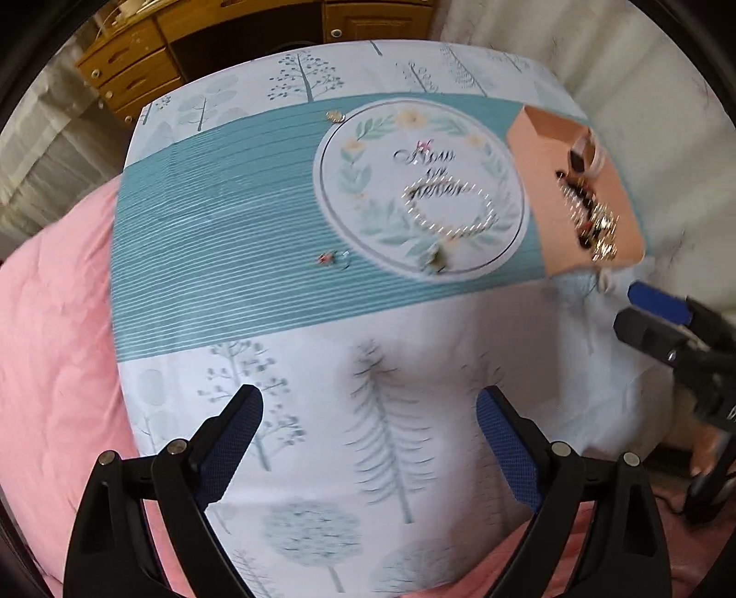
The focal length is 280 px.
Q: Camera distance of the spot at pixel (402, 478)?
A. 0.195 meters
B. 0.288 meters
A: A.
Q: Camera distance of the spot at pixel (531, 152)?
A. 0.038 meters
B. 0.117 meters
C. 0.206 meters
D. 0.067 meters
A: C.
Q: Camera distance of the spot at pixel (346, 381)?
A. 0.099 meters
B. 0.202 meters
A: B.
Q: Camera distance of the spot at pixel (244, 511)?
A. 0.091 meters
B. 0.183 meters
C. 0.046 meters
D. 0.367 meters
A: B.
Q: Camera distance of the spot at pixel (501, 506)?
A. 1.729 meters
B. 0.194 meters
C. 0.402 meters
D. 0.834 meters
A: B.
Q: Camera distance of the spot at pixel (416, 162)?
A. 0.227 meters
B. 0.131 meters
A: A.
